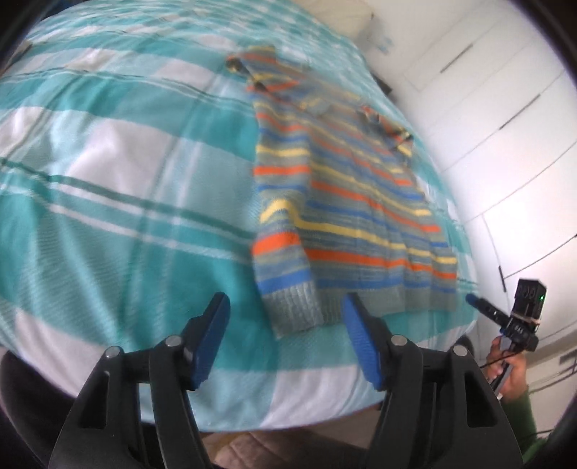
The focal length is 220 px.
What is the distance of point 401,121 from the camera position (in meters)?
0.579

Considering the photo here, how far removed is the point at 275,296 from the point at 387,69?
2.195 metres

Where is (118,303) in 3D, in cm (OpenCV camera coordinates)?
(-8.8, 3.4, 8.8)

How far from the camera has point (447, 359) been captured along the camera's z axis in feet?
0.197

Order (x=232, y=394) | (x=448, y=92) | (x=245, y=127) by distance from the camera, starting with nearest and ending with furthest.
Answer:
(x=232, y=394) < (x=245, y=127) < (x=448, y=92)

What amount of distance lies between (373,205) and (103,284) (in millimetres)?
264

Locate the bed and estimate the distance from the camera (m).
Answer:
(119, 173), 0.115 m

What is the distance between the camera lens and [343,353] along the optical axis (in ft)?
0.482

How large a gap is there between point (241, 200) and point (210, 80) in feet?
0.611

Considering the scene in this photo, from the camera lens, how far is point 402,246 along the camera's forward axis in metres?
0.247

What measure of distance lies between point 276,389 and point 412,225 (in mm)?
277

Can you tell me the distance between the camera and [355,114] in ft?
1.200

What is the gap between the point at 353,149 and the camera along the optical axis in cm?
29.1

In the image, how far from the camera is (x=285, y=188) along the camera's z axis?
182 mm

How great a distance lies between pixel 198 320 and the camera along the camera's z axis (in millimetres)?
86

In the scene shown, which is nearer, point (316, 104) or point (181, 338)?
point (181, 338)

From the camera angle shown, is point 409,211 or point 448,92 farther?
point 448,92

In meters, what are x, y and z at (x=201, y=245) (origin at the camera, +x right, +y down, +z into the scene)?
(-0.052, 0.005, 0.130)

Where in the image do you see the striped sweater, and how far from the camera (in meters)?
(346, 213), 0.214 meters
